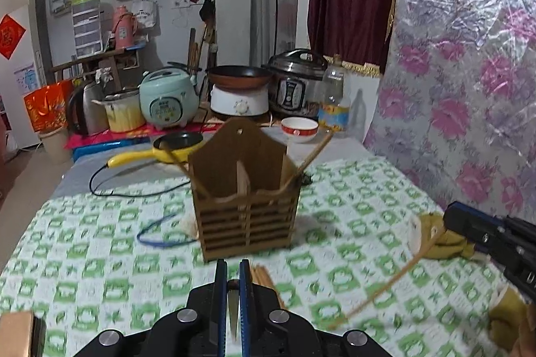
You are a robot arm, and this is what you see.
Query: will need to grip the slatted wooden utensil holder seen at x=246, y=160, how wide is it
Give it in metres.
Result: 0.139 m or so.
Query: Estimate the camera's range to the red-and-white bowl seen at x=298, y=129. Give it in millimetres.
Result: 727 mm.
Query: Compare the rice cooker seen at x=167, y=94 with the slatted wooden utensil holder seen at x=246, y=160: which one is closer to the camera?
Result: The slatted wooden utensil holder is nearer the lens.
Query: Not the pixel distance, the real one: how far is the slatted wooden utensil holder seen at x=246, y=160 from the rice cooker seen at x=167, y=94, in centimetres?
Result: approx 57.7 cm
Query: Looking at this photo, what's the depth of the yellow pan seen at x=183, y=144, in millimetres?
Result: Maybe 678 mm.
